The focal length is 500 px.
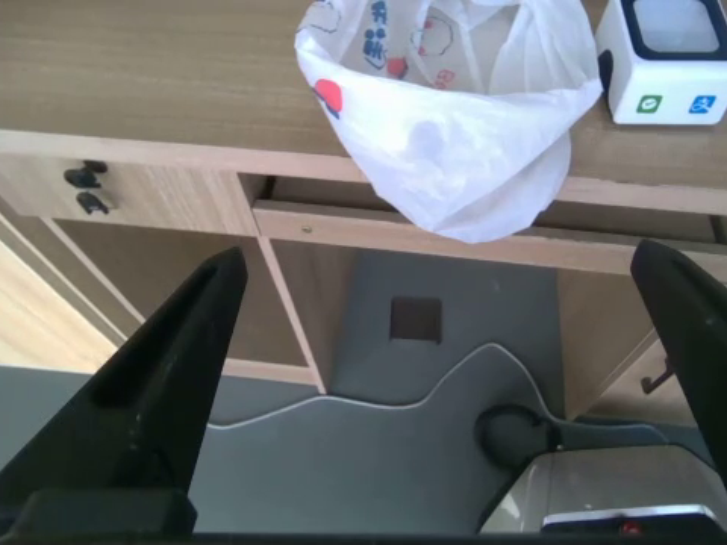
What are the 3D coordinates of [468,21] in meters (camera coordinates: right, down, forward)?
(0.112, -0.265, 0.525)

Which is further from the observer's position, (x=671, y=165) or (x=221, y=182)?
(x=221, y=182)

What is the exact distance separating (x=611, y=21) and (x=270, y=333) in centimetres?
77.5

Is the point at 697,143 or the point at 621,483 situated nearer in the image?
the point at 697,143

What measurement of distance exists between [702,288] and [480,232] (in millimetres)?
270

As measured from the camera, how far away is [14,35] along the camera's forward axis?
0.546 meters

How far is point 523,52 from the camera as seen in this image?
1.583 ft

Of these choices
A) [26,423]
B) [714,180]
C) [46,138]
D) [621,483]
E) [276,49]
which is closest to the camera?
[714,180]

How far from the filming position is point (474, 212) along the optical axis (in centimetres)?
36.4

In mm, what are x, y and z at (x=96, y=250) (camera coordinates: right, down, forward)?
(-372, -30, 716)

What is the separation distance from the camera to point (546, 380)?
1.022 m

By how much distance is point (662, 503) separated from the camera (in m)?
0.694

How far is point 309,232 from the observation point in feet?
1.811

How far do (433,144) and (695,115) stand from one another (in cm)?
25.7

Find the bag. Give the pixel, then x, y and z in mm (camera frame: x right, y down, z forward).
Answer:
[435, 123], at (50, -101, 339)

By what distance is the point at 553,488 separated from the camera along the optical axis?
0.716 metres

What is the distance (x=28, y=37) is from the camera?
0.543m

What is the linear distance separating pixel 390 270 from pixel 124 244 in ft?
1.970
